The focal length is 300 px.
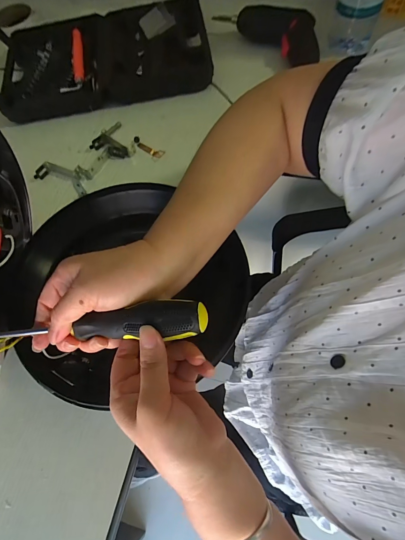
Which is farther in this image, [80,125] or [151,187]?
[80,125]

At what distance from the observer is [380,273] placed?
21.5cm

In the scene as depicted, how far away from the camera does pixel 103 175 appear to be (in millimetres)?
449

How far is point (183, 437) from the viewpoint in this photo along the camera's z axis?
0.177 metres

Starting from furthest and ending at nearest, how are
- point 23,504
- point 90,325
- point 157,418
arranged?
point 23,504, point 90,325, point 157,418

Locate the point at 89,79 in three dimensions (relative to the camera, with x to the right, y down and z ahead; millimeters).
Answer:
(-182, -297, 521)

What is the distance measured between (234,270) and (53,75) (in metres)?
0.453

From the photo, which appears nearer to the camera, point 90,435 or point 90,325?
point 90,325

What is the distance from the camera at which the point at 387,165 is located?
0.245 metres

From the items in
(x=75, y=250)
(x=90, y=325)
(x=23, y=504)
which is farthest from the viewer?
(x=75, y=250)

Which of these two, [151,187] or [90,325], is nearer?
[90,325]

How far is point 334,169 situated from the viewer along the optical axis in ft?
0.887

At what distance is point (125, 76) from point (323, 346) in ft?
1.661

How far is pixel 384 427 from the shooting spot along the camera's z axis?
190 mm

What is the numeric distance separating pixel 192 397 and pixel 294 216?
0.418 meters

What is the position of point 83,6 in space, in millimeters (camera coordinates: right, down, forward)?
(-232, -497, 647)

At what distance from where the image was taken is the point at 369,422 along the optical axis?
0.645ft

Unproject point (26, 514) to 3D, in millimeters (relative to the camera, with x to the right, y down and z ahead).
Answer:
(-167, 232, 249)

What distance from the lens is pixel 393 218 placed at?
23.9cm

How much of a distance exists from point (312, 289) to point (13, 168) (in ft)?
1.011

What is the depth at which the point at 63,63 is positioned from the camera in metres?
0.543

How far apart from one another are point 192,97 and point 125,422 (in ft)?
1.575

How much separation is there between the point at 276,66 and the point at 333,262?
39.5cm
